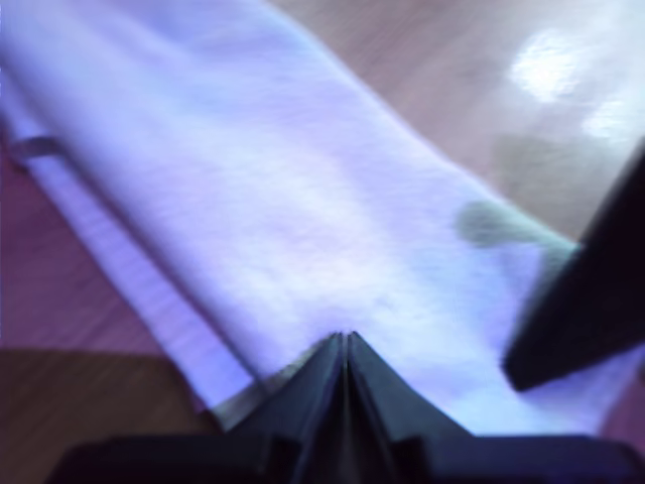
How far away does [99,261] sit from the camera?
0.457 ft

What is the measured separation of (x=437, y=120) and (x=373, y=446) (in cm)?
18.7

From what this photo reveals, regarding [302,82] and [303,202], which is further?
[302,82]

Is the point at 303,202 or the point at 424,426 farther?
the point at 303,202

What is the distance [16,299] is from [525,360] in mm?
153

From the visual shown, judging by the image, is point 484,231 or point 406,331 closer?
point 406,331

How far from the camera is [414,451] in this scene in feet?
0.19

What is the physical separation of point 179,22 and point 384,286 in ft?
0.43

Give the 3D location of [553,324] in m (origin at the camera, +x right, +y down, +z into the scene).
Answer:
(0.071, 0.024, 0.144)

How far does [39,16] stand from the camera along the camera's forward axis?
0.16 meters

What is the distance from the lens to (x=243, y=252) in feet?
0.46

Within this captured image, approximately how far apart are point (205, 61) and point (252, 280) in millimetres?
93

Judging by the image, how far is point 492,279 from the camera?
6.42 inches

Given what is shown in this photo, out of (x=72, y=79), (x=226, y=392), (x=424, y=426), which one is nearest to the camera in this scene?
(x=424, y=426)

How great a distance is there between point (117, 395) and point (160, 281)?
0.109 feet

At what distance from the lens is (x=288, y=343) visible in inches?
5.15

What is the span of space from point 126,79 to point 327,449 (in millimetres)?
140

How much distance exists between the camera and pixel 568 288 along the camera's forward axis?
0.14m

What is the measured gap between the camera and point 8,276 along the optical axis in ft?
0.43

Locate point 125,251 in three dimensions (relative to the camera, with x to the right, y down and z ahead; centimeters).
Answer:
(-6.2, 0.1, 13.9)

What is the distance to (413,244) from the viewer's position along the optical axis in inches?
6.34

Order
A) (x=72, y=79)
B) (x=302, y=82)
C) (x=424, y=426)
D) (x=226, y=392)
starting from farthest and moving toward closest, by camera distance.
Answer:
(x=302, y=82)
(x=72, y=79)
(x=226, y=392)
(x=424, y=426)

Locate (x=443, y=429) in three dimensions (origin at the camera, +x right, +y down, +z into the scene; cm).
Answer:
(2.0, 3.2, 8.0)
